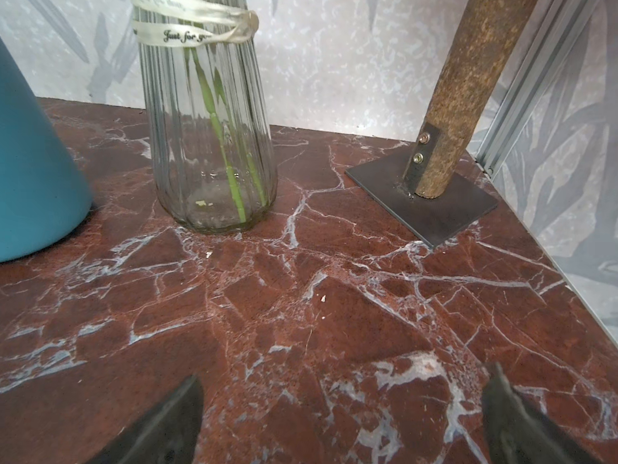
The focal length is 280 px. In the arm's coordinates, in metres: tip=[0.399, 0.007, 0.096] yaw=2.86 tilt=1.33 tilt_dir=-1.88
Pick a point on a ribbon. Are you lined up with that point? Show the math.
Ribbon: pixel (193, 35)
Where the gripper would land if lowered straight down: (320, 459)
Offset right in the image ~ -0.095 m
Offset up in the image ~ 0.148 m
Image right, in the arm's axes = (cos(yaw), sin(yaw)) = (cos(2.86), sin(2.86)) = (-0.961, 0.278)
Image up, in the arm's axes = (-sin(yaw), cos(yaw)) = (-0.278, -0.961)
Move = offset right * image right + offset up * image up = -0.095 * (-0.961, 0.278) + 0.148 * (-0.278, -0.961) = (0.050, -0.169) m
Goal = tip + move = (0.399, 0.007) + (0.050, -0.169) = (0.449, -0.162) m
Distance to move = sqrt(0.050**2 + (-0.169)**2) = 0.176 m
Lined up (within 0.02 m)? 0.176 >= 0.02, so no
